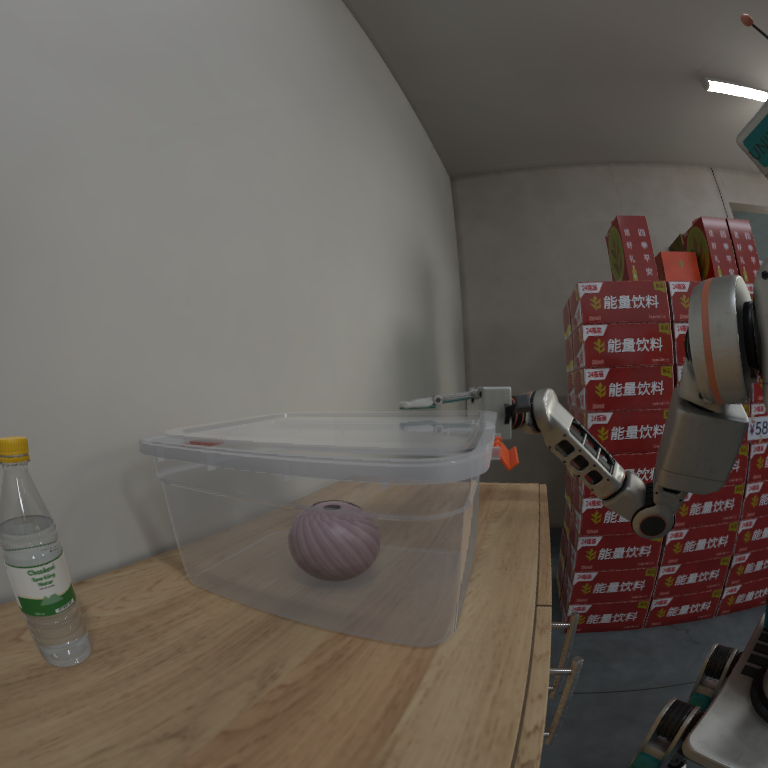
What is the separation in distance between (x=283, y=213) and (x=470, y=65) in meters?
1.701

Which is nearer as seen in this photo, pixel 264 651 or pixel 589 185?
pixel 264 651

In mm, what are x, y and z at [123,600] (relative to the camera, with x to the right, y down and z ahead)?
(-318, 265, 307)

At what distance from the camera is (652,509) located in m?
0.532

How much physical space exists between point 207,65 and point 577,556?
6.315 feet

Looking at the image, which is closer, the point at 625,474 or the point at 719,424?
the point at 719,424

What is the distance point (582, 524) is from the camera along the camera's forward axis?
3.933ft

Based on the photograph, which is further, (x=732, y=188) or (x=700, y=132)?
(x=732, y=188)

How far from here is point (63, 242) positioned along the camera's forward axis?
1.070 ft

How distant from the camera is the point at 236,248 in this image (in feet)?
2.124

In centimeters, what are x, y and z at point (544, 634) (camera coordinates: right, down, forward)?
(16.1, 25.2, 27.9)

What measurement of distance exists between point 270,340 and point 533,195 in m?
2.665

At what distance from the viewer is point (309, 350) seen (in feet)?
2.895

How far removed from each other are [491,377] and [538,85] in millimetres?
2084

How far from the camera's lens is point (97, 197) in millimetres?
363

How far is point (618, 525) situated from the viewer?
114.2cm

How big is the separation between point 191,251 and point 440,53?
1876mm

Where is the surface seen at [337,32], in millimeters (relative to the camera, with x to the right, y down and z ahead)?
(-190, -1440, 982)

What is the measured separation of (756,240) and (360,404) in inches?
223.79

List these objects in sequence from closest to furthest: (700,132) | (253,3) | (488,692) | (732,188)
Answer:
(488,692), (253,3), (700,132), (732,188)

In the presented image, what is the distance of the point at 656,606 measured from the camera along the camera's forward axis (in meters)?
1.044

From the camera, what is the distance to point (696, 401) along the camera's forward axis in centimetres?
42.9

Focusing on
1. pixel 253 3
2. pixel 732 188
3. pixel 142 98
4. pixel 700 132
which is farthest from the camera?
pixel 732 188
